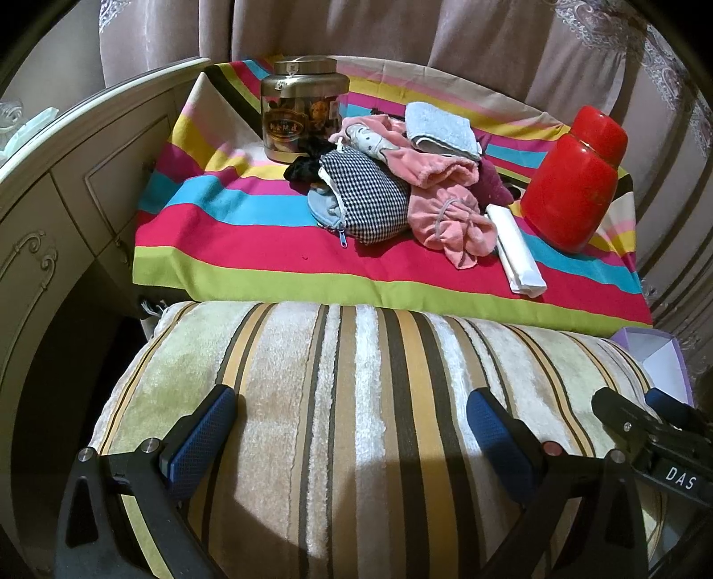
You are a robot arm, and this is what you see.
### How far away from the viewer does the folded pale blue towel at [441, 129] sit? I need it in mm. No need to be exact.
About 275mm

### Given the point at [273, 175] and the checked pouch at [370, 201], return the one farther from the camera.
The point at [273, 175]

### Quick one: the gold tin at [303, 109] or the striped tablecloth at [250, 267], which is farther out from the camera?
The gold tin

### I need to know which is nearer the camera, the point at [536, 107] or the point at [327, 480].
The point at [327, 480]

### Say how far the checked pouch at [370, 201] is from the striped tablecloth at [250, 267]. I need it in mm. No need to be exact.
About 130mm

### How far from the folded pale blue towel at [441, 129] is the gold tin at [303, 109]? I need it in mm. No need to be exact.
About 194mm

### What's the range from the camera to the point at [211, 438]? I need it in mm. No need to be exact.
About 85mm

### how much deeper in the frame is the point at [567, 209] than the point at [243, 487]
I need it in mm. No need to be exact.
About 188mm

